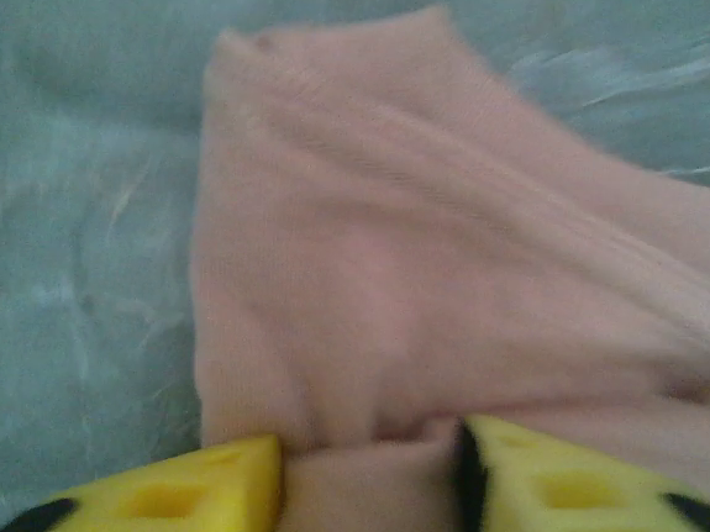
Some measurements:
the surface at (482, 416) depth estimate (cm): 9.7
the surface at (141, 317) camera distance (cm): 8.8
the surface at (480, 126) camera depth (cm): 9.2
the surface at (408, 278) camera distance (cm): 9.5
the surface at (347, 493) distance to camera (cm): 9.3
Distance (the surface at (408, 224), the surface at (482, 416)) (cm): 4.1
